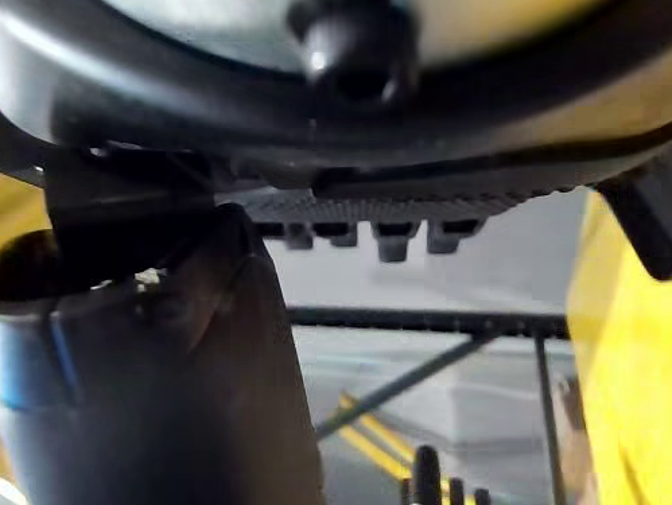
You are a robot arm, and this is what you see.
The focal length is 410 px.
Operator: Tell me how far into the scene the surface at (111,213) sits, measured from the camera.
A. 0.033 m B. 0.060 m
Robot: B
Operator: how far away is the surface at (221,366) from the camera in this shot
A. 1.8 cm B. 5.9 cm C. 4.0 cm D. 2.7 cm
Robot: B
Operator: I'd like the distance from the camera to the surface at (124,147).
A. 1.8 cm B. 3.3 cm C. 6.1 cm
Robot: C
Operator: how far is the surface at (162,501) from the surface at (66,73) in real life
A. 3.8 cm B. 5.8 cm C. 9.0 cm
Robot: B
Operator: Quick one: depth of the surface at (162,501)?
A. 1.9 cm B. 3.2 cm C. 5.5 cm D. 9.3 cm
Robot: C
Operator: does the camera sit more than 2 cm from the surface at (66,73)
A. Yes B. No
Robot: A
